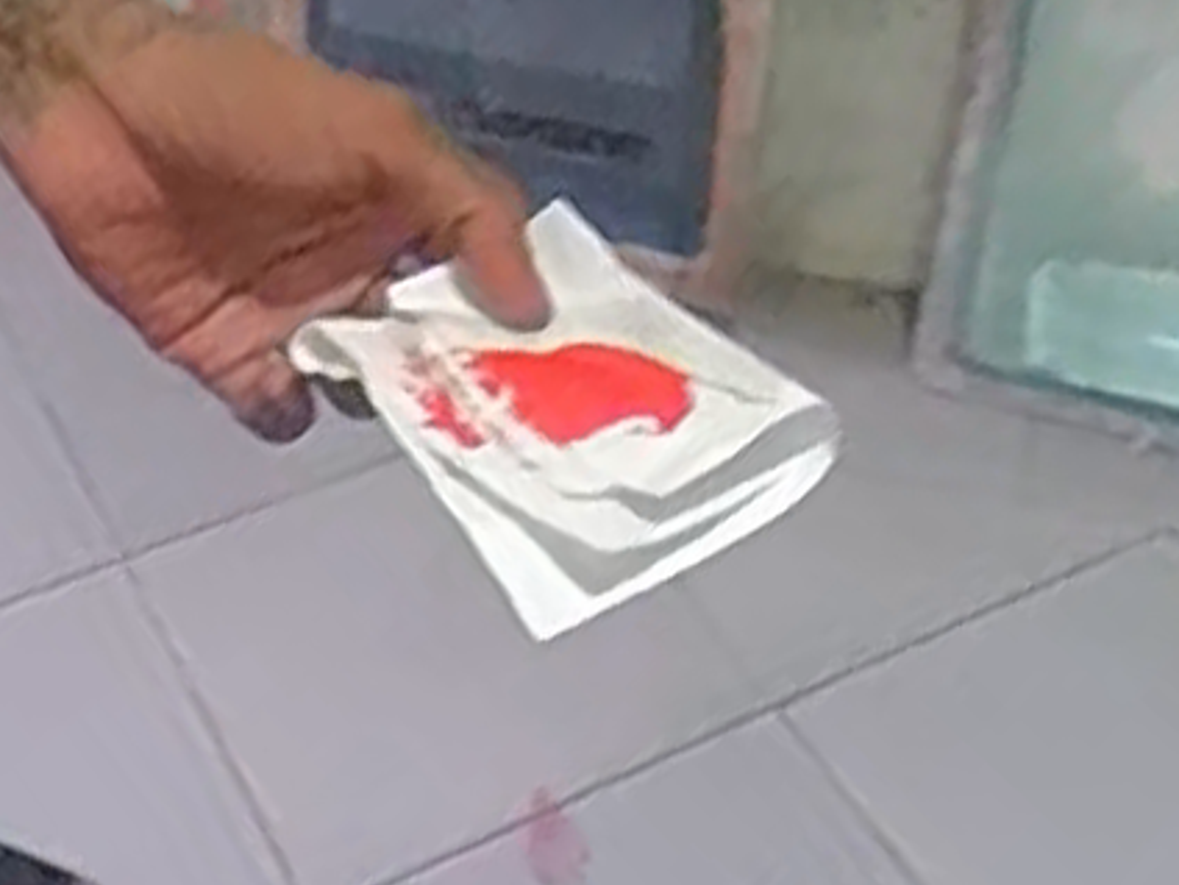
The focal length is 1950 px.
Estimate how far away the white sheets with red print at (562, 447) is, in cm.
44.6
